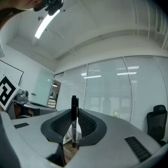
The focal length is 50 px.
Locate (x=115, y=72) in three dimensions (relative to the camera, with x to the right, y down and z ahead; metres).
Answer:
(0.748, -0.283, 1.105)

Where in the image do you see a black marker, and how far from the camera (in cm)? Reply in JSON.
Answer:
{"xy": [74, 121], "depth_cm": 9.2}

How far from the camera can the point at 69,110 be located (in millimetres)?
91

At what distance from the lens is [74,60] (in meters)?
1.933

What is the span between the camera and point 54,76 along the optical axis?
2402 mm

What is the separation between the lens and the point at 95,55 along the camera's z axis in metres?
1.511

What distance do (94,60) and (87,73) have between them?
0.494 metres

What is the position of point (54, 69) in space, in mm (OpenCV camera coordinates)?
(-1664, -843, 2449)

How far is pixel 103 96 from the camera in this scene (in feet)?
3.488

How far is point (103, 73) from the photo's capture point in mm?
1237

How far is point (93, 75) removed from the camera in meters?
1.351

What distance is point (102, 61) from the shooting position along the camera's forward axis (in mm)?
1361

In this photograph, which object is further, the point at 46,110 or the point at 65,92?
the point at 65,92

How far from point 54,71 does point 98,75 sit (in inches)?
94.73

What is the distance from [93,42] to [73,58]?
1.143m

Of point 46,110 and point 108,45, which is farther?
point 108,45

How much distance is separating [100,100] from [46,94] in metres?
2.351

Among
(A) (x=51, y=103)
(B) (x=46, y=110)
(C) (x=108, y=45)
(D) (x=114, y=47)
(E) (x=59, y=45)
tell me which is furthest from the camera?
(A) (x=51, y=103)
